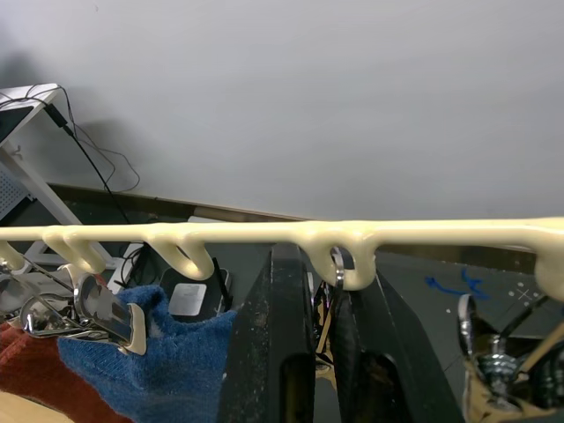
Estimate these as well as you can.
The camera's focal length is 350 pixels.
Question: How far does the camera sit from the spot at pixel column 364, row 233? Reply in plain English.
Answer: It's 69mm away.

Question: Report the point-to-point distance between the spot at pixel column 364, row 233 and the spot at pixel column 327, row 28. Reply in plain English.
Answer: About 745mm.

Question: Find the real distance, not the image one, between the spot at pixel column 254, row 323 and the spot at pixel column 266, row 285. Reply in plain English.
Answer: Best guess: 11mm.

Question: Which is nearest the camera out of the spot at pixel column 327, row 28 and the spot at pixel column 172, row 248? Reply in plain English.
Answer: Looks like the spot at pixel column 172, row 248.

Question: Camera distance of the spot at pixel column 439, row 13? Reply in plain English.
Answer: I'd estimate 629mm.

Question: Please give distance of the spot at pixel column 172, row 248 from the spot at pixel column 284, row 307. Reply in plain English.
Answer: Somewhere around 34mm.

